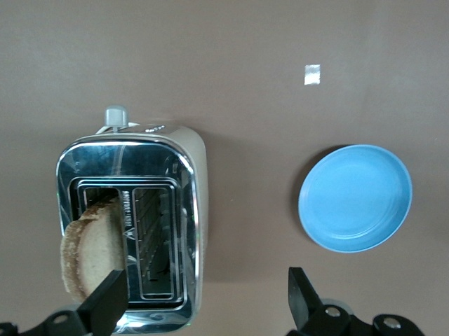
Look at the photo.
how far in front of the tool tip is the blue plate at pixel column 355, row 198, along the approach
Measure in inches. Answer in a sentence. Only counting the approach direction, the blue plate at pixel column 355, row 198 is forward of the fingertip plane by 12.7 inches.
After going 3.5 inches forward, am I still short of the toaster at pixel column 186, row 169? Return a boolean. True
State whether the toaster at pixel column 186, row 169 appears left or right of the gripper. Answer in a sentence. To line up with the toaster at pixel column 186, row 169, the gripper must shift left.
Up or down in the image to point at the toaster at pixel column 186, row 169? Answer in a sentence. Going by the hand-eye camera, the hand must shift toward the toaster at pixel column 186, row 169 up.
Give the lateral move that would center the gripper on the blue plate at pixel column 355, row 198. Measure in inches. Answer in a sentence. The lateral shift required before the jaws line up with the blue plate at pixel column 355, row 198 is 9.5 inches right.
